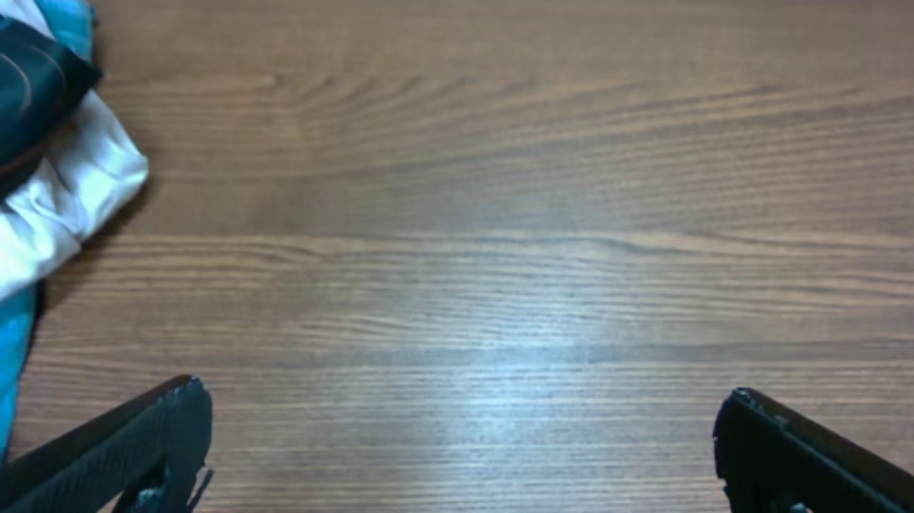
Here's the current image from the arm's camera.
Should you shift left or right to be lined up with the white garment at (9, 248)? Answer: From what I can see, left.
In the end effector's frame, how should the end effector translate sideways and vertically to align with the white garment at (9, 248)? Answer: You'd move 21.6 centimeters left and 5.1 centimeters down.
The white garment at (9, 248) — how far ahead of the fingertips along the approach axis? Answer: 14.7 centimeters or so.
